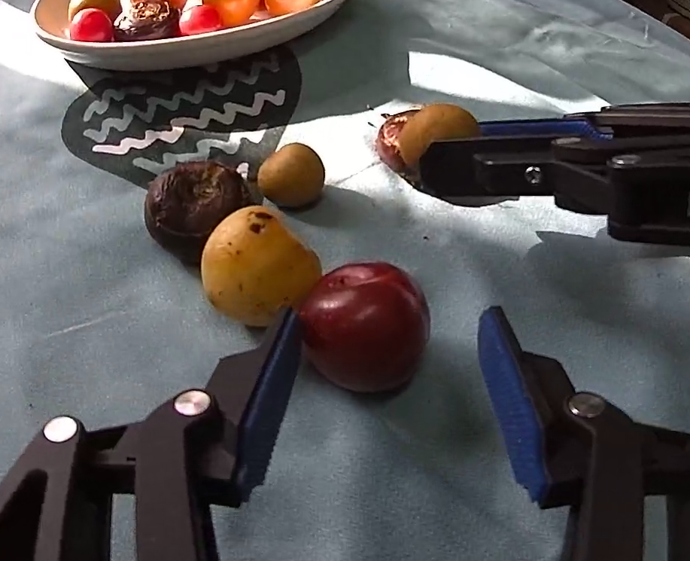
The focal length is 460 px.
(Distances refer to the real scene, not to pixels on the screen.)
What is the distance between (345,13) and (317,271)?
236 millimetres

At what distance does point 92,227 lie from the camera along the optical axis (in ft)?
0.581

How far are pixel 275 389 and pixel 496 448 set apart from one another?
7.6 cm

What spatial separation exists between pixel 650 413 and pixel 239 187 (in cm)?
17.1

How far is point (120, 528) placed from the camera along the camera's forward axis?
0.113 meters

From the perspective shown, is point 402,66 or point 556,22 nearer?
point 402,66

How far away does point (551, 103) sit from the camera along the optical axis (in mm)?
238

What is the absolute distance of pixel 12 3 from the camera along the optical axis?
0.314 m

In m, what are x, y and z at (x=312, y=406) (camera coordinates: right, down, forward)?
(-0.011, 0.040, 0.143)

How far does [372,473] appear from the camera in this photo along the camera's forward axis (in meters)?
0.130

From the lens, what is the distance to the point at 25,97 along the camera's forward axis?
0.750 ft

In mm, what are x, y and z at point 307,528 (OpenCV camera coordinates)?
(-12, 72, 120)

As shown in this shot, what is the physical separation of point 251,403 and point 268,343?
0.020m

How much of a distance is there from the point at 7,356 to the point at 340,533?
132 millimetres

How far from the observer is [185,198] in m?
0.161

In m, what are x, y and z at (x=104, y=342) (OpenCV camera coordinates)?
(-0.086, 0.025, 0.149)

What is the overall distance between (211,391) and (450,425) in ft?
0.264

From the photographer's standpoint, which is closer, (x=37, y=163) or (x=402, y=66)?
(x=37, y=163)

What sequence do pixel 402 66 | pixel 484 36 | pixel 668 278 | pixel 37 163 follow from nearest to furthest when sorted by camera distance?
1. pixel 668 278
2. pixel 37 163
3. pixel 402 66
4. pixel 484 36

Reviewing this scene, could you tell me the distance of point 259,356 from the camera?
0.326 ft

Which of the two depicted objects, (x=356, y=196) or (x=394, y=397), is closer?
(x=394, y=397)

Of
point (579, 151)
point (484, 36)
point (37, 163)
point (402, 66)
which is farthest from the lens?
point (484, 36)

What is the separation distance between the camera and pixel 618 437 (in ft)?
0.211
